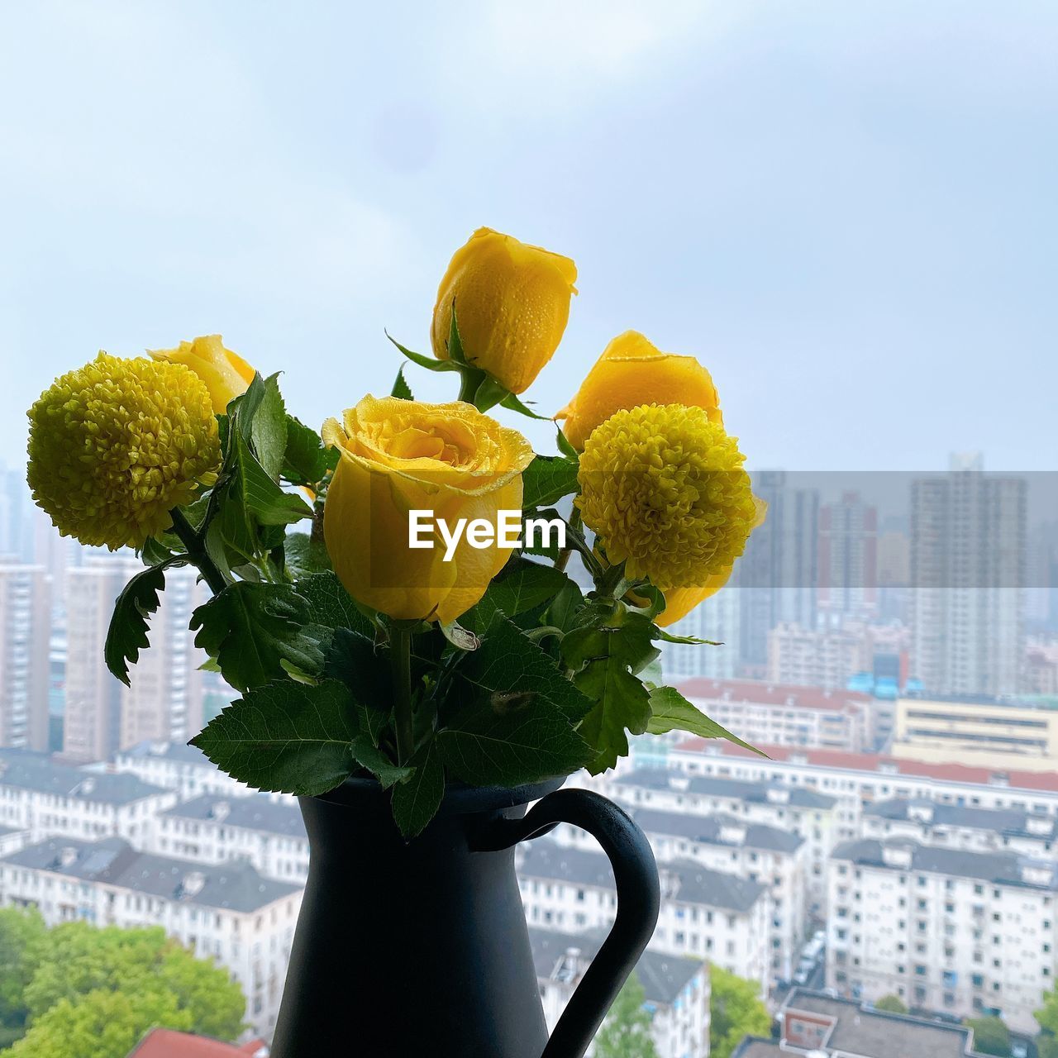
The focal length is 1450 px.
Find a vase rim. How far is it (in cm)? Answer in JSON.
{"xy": [453, 794], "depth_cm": 47.3}
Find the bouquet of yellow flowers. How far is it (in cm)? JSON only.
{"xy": [415, 540], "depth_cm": 43.4}
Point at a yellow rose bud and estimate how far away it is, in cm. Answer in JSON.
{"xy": [410, 482], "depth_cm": 43.0}
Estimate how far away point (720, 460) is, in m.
0.45
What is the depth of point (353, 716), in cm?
46.6
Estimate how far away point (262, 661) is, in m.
0.47
